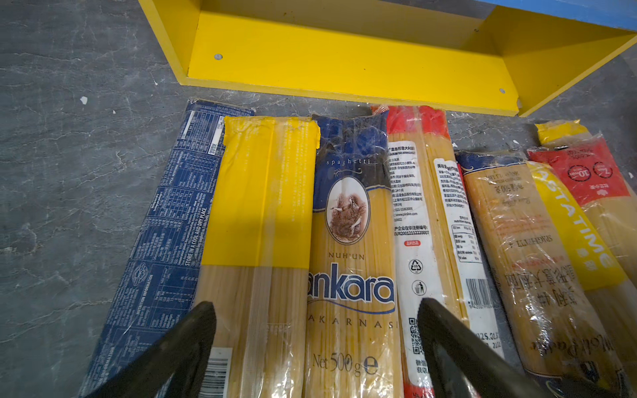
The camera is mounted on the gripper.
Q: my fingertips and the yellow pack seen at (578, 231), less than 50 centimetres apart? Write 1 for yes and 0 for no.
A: 1
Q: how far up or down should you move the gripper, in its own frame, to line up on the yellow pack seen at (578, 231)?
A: 7.0 centimetres down
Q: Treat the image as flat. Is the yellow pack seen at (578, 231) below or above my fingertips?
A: above
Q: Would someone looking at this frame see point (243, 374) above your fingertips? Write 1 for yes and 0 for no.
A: 0
